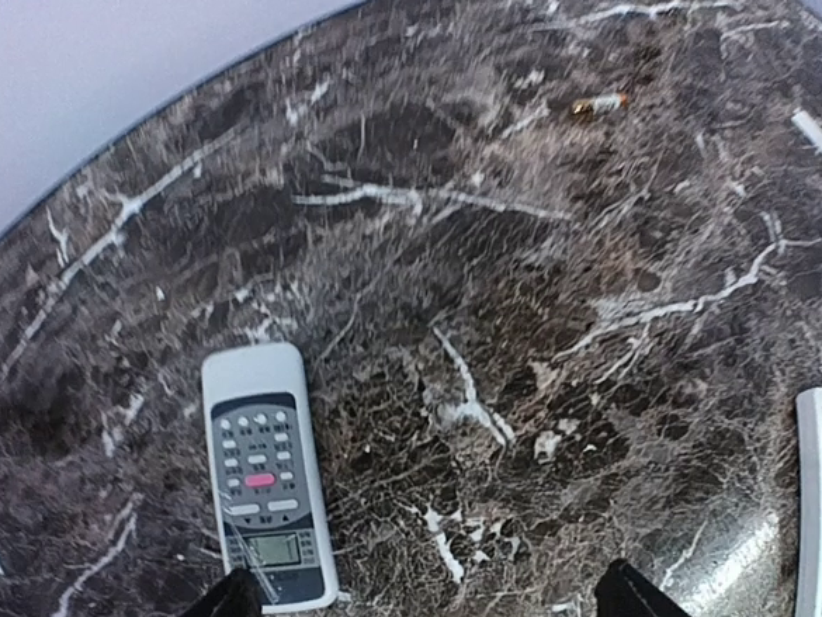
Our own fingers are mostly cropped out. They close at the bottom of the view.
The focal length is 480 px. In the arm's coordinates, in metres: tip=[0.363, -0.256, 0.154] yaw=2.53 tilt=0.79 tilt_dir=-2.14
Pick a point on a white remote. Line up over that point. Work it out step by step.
White remote: at (264, 467)
Spot straight below the gripper: (442, 552)
Offset right in the image ≈ -0.083 m
Offset up in the image ≈ 0.040 m
Image right, in the arm's axes = (cos(yaw), sin(yaw)) = (cos(2.53), sin(2.53)) = (-0.819, 0.574)
Image up, in the arm's axes = (-sin(yaw), cos(yaw)) = (-0.574, -0.819)
Move = offset right × image right + offset up × image up = -0.083 × (-0.819, 0.574) + 0.040 × (-0.574, -0.819) = (0.045, -0.080) m
Target = tip + move = (0.363, -0.256) + (0.045, -0.080) = (0.408, -0.336) m
Distance to move = √(0.045² + (-0.080)²) = 0.092 m
Lined up to begin with (within 0.02 m)? 0.092 ≥ 0.02, so no
